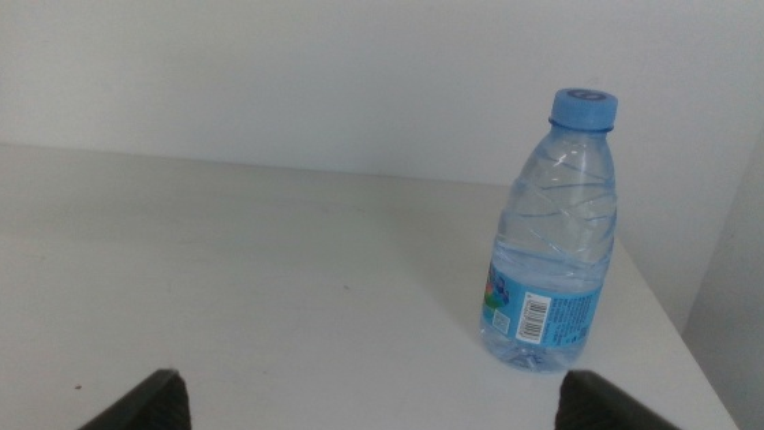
Question: Tell me how to nudge the arm so it's aiming right at the blue cap.
A) right: 115 millimeters, down: 27 millimeters B) left: 115 millimeters, down: 27 millimeters C) left: 115 millimeters, up: 27 millimeters D) right: 115 millimeters, up: 27 millimeters
Answer: D

Question: Which side would I find the bottle at (557, 223) on relative to my fingers, left or right?
A) left B) right
Answer: B

Question: How far does the arm still need to advance before the fingertips are even with the bottle at (557, 223)?
A) 226 millimeters B) 138 millimeters
Answer: A

